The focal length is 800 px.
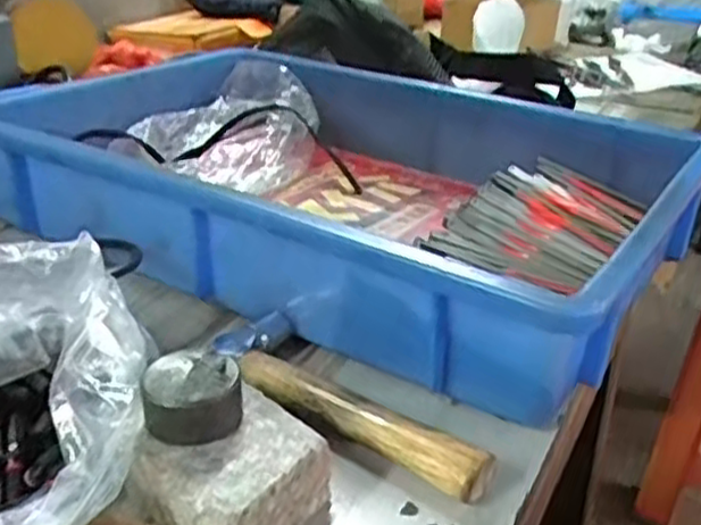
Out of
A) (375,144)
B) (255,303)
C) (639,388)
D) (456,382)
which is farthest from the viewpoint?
(639,388)

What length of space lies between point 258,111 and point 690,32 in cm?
86.7

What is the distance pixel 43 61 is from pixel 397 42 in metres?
0.306

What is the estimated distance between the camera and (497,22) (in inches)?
31.93

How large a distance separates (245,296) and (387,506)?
149mm

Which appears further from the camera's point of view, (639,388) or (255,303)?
(639,388)

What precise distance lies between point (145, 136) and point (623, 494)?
977 millimetres

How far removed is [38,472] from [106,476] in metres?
0.037

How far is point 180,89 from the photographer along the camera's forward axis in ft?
2.180

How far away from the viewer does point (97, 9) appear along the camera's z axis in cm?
87.2

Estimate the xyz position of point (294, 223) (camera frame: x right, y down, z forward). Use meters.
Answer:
(-0.026, -0.019, 0.381)

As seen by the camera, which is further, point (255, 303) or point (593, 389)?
point (255, 303)

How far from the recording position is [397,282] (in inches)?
14.20

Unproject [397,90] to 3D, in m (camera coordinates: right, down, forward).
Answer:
(0.038, -0.139, 0.645)

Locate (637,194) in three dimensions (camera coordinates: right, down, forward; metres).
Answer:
(0.201, -0.047, 0.549)

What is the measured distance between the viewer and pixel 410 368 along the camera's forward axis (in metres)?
0.391

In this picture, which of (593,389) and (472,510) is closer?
(472,510)

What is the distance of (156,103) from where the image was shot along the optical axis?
2.152 feet

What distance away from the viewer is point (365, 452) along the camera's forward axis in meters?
0.346

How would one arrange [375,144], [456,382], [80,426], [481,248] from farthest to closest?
[375,144]
[481,248]
[456,382]
[80,426]

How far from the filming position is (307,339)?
1.385 feet

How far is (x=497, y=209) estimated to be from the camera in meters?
0.495

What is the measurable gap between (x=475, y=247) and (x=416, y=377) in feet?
0.383
